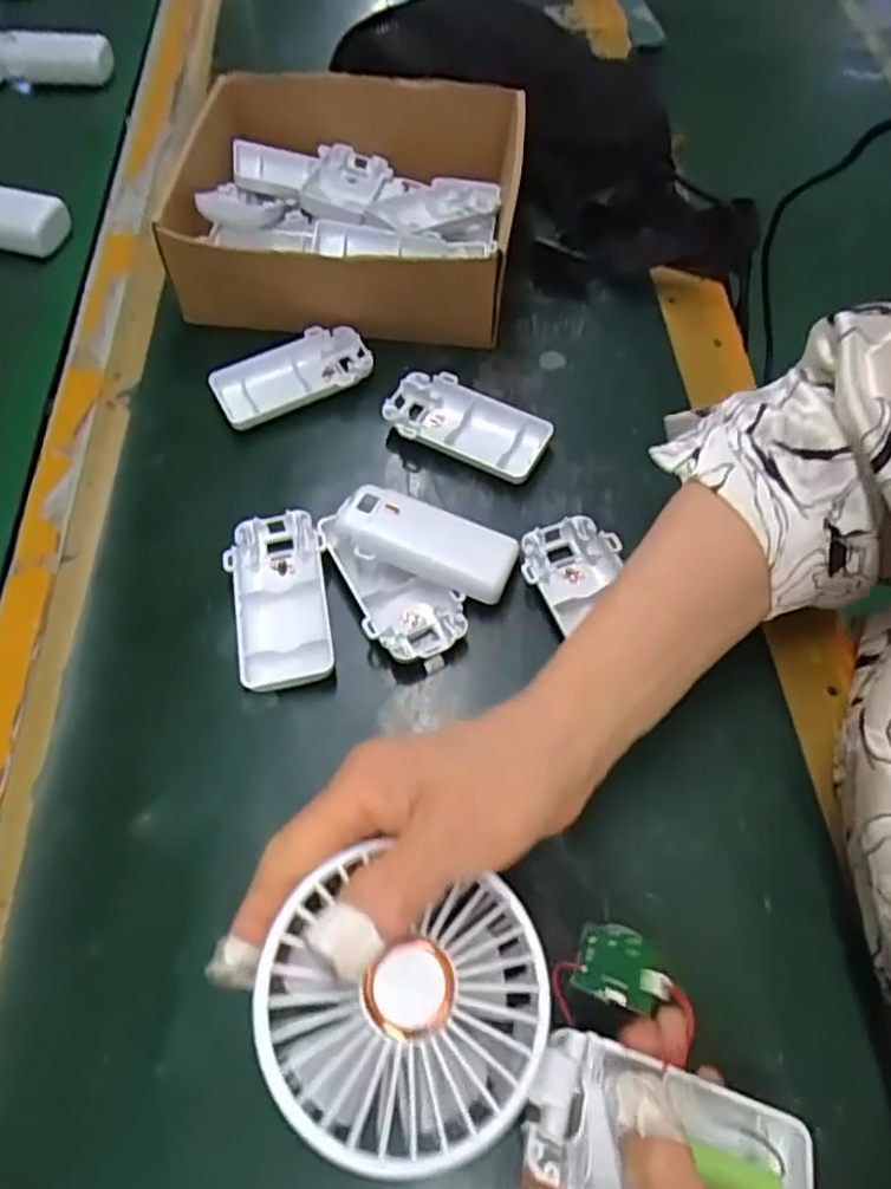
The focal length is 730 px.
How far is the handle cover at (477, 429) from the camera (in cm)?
42.4
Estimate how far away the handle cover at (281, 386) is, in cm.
44.4
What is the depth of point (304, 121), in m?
0.45
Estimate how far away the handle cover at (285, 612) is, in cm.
36.8
